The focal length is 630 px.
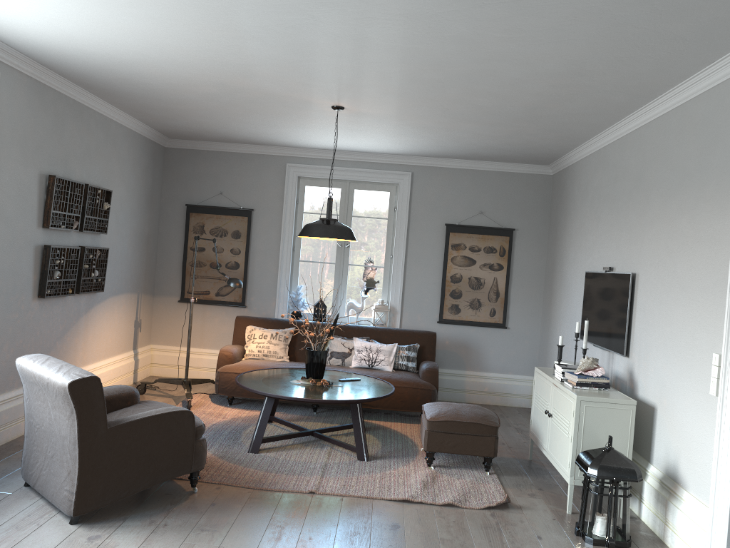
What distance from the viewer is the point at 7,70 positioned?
14.1 feet

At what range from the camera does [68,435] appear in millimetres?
3346

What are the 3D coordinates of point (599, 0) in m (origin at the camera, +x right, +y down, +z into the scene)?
(1.04, -1.20, 2.81)

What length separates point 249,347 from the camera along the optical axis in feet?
21.2

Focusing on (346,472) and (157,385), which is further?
(157,385)

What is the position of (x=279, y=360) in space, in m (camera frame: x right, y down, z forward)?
(-0.87, 0.92, 6.42)

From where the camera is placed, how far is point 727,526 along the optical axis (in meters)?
3.11

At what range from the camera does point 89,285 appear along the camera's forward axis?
5.61 m

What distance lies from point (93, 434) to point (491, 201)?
16.7ft

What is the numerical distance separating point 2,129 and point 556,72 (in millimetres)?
3670

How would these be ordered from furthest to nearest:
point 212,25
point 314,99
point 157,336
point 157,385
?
point 157,336 → point 157,385 → point 314,99 → point 212,25

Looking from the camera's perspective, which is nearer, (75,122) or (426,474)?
(426,474)

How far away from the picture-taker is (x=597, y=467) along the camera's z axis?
3.57 metres

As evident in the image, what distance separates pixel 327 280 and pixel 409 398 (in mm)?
1969

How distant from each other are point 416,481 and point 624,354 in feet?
5.71

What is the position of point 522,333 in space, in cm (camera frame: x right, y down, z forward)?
(179, 72, 719)

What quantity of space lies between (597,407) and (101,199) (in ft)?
14.6

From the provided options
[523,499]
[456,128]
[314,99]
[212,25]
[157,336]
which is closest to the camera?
[212,25]

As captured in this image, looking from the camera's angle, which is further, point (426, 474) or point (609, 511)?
point (426, 474)

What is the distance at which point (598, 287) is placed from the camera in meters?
5.21

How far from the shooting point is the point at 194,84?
4.78 meters

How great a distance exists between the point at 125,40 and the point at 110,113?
2.13 meters

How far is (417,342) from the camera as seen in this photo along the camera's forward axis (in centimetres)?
661
